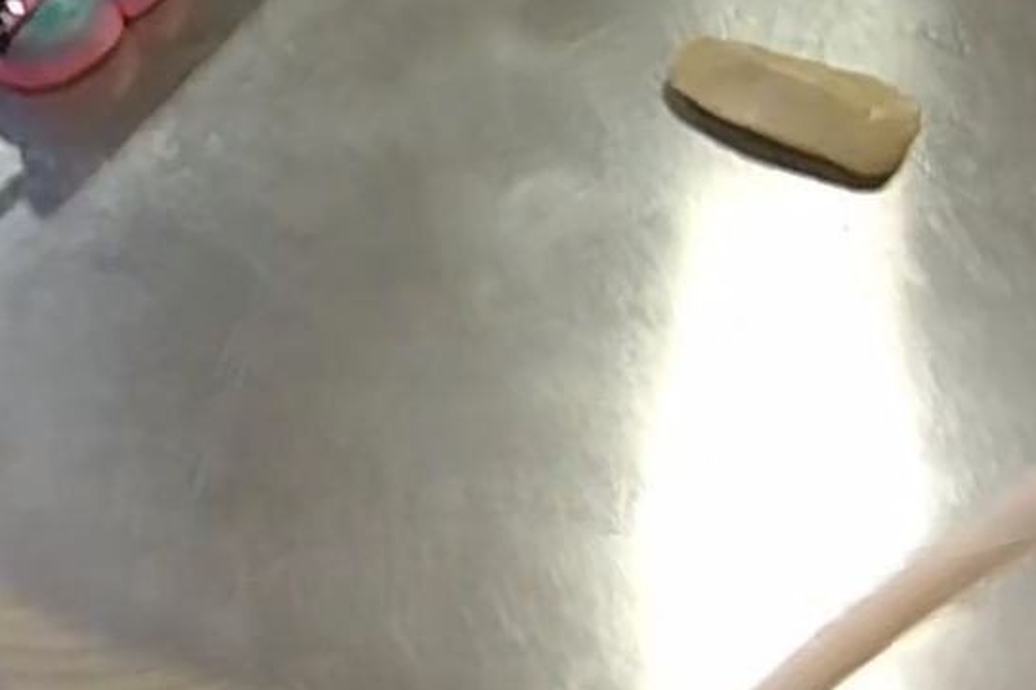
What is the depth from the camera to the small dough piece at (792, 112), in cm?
55.2
